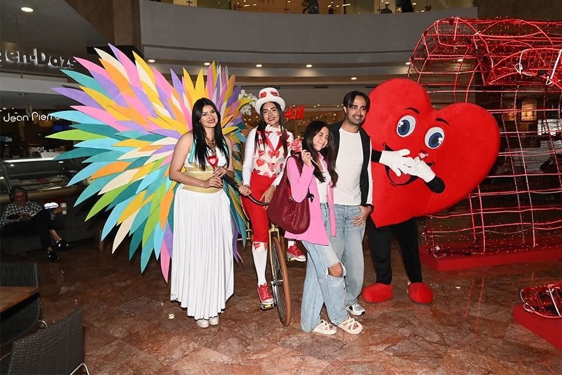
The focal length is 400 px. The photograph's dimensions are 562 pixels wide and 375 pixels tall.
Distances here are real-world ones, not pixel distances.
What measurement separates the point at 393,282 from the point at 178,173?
2268 mm

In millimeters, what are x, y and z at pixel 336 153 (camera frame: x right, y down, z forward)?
(362, -224, 2607)

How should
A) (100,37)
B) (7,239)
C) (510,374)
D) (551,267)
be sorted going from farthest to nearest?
(100,37) > (7,239) > (551,267) > (510,374)

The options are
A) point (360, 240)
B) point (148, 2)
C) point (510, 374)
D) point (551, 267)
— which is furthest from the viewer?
point (148, 2)

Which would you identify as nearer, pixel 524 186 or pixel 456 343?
pixel 456 343

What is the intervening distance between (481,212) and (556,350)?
56.7 inches

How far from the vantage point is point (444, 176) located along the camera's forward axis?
3164 mm

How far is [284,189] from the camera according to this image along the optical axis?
2420 mm

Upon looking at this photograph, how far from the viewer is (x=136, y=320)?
313 cm

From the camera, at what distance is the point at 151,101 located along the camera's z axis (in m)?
2.78

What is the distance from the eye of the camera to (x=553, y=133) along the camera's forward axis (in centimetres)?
391

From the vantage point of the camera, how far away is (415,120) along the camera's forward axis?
3.05 m

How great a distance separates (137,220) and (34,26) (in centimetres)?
441

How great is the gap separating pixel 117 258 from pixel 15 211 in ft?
4.60

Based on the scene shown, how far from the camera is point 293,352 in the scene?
2564 mm

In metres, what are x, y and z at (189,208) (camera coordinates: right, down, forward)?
(-0.62, 0.14, 2.71)

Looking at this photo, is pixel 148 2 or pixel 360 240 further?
pixel 148 2

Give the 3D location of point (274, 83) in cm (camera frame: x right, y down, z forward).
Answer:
(-18, -276, 1060)

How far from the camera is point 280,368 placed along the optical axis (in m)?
2.39

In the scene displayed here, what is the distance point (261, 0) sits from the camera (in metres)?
8.94

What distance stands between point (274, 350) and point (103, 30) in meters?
5.73

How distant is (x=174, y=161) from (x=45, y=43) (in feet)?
17.7
